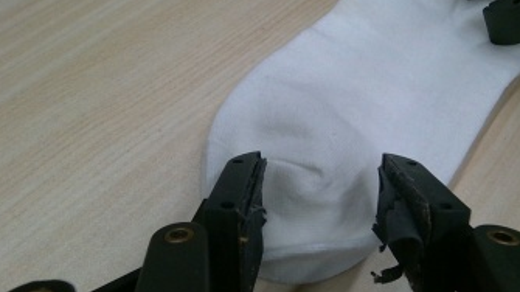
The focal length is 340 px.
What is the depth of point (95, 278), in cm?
9.9
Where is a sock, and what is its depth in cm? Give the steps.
Position in the image: (385, 81)
Opposite edges: (304, 31), (444, 180)
Size in pixels = sqrt((444 - 304)^2 + (180 - 31)^2) = 204 px
Actual size: about 8.5 cm
Depth = focal length * actual size / size in pixels = 340 * 8.5 / 204 = 14.2 cm
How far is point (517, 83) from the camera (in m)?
0.156
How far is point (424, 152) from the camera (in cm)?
12.0
